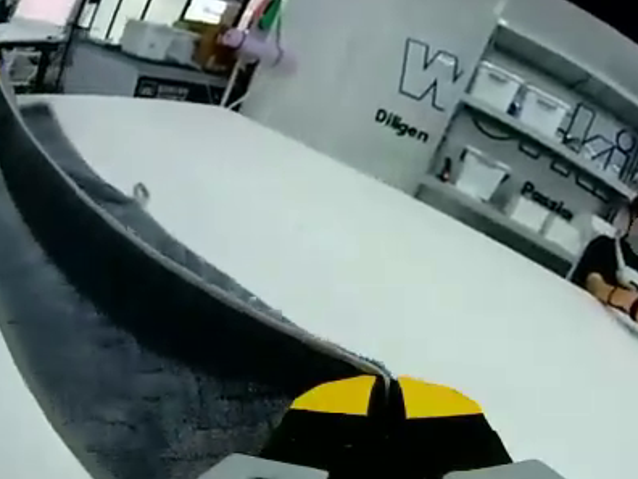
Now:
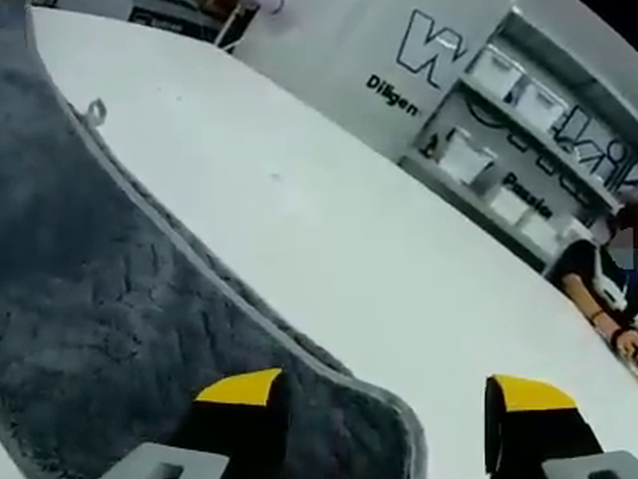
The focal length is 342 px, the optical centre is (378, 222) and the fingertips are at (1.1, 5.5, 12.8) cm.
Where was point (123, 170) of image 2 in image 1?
[174, 241]
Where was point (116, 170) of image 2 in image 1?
[169, 242]
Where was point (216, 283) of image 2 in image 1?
[275, 324]
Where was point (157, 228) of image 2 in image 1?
[211, 289]
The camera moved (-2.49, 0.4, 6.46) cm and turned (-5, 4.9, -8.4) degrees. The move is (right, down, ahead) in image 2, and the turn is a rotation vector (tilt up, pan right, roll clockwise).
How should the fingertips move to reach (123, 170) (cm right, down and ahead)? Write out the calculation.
In image 1: (174, 241)
Lens distortion: too large to triangulate
Estimated depth ~ 20.0 cm
Right of the camera ~ -19.0 cm
Down from the camera ~ -3.9 cm
Offset = (right, down, depth) - fingertips = (-19.0, -3.9, 20.0) - (1.1, 5.5, 12.8) = (-20.1, -9.4, 7.2) cm
Would closing now pinch that exact spot? no
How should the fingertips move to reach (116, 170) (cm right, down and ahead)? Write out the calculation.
In image 1: (169, 242)
Lens distortion: too large to triangulate
Estimated depth ~ 19.4 cm
Right of the camera ~ -19.1 cm
Down from the camera ~ -3.8 cm
Offset = (right, down, depth) - fingertips = (-19.1, -3.8, 19.4) - (1.1, 5.5, 12.8) = (-20.2, -9.3, 6.6) cm
Would closing now pinch that exact spot? no
